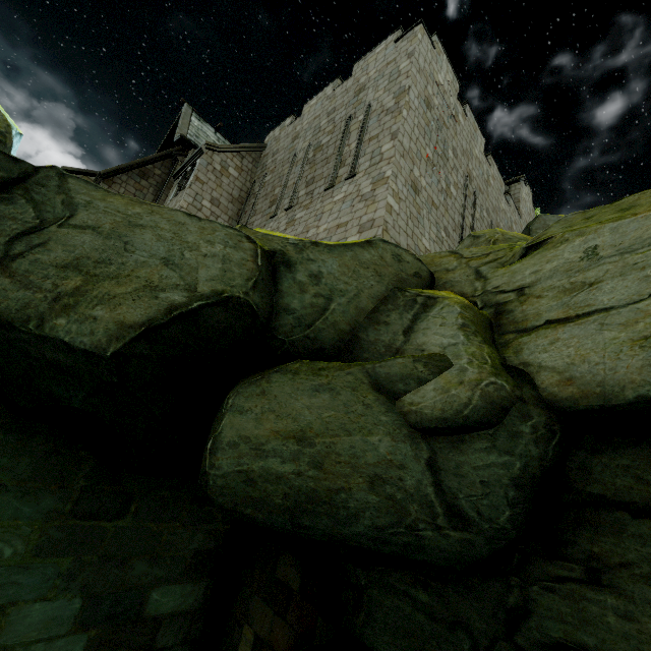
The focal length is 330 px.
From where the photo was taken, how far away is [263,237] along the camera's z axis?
4172 millimetres

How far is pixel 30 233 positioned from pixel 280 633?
6.28m

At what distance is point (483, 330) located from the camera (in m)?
3.86

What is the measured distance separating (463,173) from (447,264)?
10651mm

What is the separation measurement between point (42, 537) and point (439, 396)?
5.35m

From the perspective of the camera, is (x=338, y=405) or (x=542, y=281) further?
(x=542, y=281)

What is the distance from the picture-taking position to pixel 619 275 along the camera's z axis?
3.11 metres

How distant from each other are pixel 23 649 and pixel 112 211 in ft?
18.0

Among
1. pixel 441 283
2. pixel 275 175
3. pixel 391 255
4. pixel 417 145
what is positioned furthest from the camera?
pixel 275 175

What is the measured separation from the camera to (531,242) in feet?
14.0

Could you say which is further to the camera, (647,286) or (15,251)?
(15,251)

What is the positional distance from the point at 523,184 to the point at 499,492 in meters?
24.4

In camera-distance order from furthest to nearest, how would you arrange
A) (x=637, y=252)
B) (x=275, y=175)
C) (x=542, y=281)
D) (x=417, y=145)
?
(x=275, y=175) > (x=417, y=145) > (x=542, y=281) > (x=637, y=252)

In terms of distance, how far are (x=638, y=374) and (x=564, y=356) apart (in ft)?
1.98

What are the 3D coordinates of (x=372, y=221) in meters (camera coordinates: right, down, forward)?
(1.20, -2.65, 8.26)

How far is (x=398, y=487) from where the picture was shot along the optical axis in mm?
3164

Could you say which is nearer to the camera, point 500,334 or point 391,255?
point 500,334

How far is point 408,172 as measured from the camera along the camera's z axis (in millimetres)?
10125

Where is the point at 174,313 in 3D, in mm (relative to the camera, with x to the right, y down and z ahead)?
(-1483, -115, 3195)

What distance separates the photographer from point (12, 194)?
3357mm

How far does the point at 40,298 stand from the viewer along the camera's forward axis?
3002mm

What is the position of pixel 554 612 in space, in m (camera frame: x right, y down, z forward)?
(2.10, 2.63, 2.98)

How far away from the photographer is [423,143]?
36.3 ft
